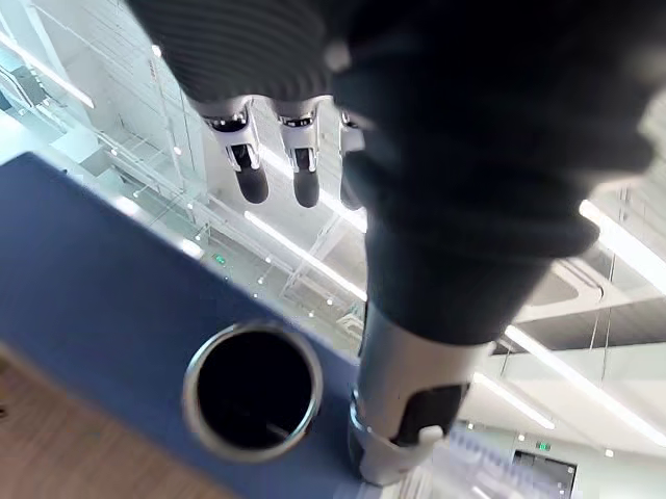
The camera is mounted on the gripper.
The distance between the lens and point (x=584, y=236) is 5 cm.
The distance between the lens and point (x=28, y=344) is 9 cm.
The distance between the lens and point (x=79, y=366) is 9 cm.
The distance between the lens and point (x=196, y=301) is 9 cm.
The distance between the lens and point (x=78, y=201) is 10 cm.
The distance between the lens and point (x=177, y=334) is 10 cm.
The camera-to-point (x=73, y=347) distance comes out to 9 cm.
